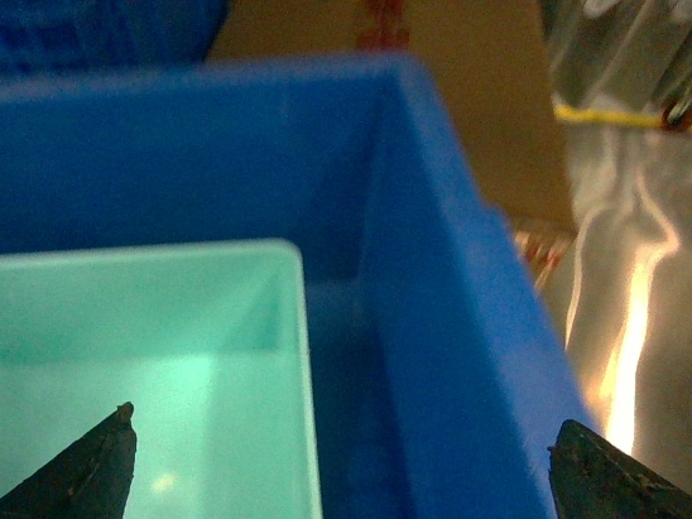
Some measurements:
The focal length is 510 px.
**Would the gripper have to move left or right to meet the blue box near [395, 429]? Tell me briefly.**
Pretty sure it's right.

**If the hand keeps moving straight where it points, how far until the fingertips are level with the blue box near [395, 429]? Tell me briefly.**
0.142 metres.

